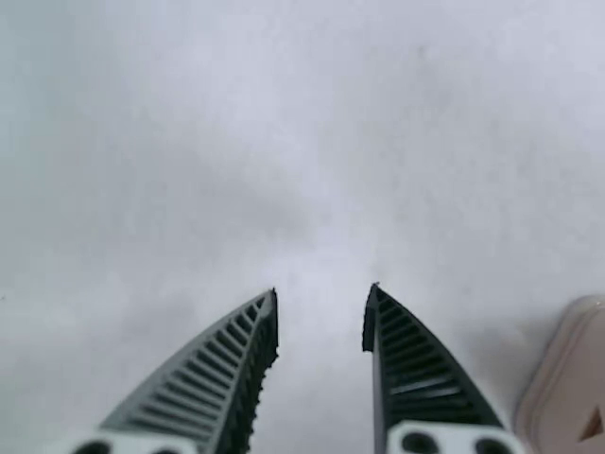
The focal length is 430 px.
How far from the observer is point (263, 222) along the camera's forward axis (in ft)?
0.510

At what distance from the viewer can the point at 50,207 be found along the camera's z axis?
14.9 cm

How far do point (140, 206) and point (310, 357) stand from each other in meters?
0.081

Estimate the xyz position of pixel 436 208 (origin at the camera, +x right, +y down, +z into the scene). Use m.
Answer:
(0.051, -0.007, 0.162)

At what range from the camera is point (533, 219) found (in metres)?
0.165

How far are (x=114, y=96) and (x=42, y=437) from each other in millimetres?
120

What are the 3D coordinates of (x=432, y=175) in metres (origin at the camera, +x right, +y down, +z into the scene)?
(0.049, -0.020, 0.162)

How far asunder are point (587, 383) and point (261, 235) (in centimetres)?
12.0

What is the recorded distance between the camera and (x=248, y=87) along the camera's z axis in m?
0.157

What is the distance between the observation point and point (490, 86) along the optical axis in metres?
0.165

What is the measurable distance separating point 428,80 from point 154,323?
135mm

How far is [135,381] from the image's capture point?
149 millimetres

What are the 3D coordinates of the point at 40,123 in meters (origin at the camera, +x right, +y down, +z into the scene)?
(-0.092, -0.036, 0.150)

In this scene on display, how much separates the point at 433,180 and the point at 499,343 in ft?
0.218

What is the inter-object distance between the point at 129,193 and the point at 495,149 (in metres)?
0.137

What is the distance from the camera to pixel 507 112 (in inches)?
6.52

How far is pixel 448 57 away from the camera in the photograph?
0.540 feet

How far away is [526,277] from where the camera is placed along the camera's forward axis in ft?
0.537
